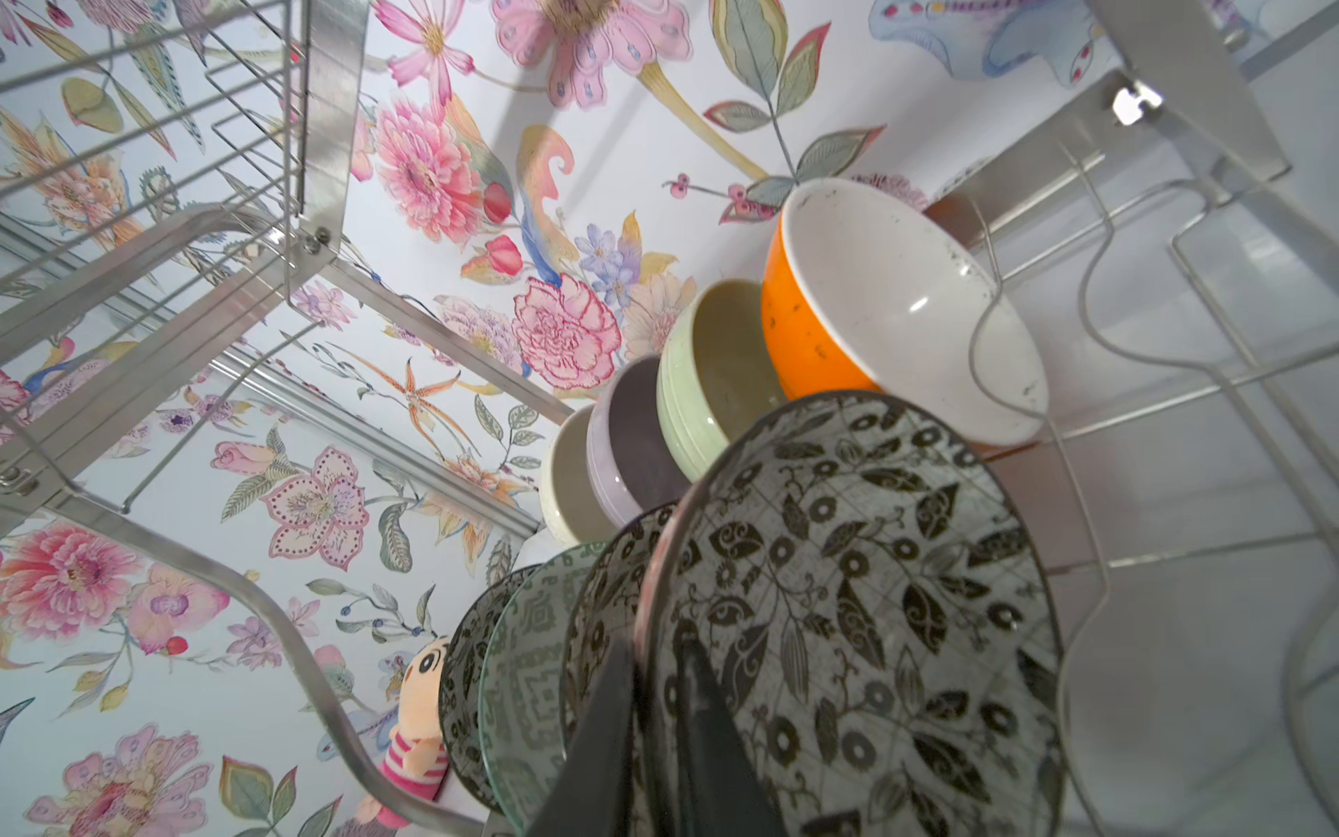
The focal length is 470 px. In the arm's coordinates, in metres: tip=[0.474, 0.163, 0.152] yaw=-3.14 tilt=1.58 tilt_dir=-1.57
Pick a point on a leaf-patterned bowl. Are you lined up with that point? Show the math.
Leaf-patterned bowl: at (913, 722)
Spot straight below the gripper: (952, 830)
Offset right in the image: about 0.007 m, ignoring height (the point only appears left of the landing spot because of the viewpoint)
Offset up in the image: about 0.020 m
Image right, in the arm's axes = (cos(yaw), sin(yaw)) = (cos(-3.14), sin(-3.14)) = (-1.000, -0.002)
Image up, in the arm's axes = (-sin(yaw), cos(yaw)) = (0.002, -1.000)
Move = offset right * image right + offset up * image up = 0.007 * (-1.000, -0.002) + 0.020 * (0.002, -1.000) = (-0.007, -0.020) m
New position = tip + move = (0.474, 0.163) + (-0.007, -0.020) = (0.467, 0.143) m
Length of the move = sqrt((-0.007)^2 + (-0.020)^2) = 0.021 m
Lined up (within 0.02 m)? 0.021 >= 0.02, so no
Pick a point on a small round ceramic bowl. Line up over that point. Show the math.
Small round ceramic bowl: at (839, 344)
Spot straight below the gripper: (952, 830)
Offset right in the image: about 0.066 m, ignoring height (the point only appears left of the landing spot because of the viewpoint)
Offset up in the image: about 0.071 m
Image right, in the arm's axes = (cos(yaw), sin(yaw)) = (cos(-3.14), sin(-3.14)) = (-1.000, -0.002)
Image up, in the arm's axes = (-sin(yaw), cos(yaw)) = (0.002, -1.000)
Move = offset right * image right + offset up * image up = 0.066 * (-1.000, -0.002) + 0.071 * (0.002, -1.000) = (-0.066, -0.071) m
New position = tip + move = (0.474, 0.163) + (-0.066, -0.071) = (0.408, 0.092) m
Length of the move = sqrt((-0.066)^2 + (-0.071)^2) = 0.097 m
Already lined up (within 0.02 m)? 0.097 >= 0.02, so no
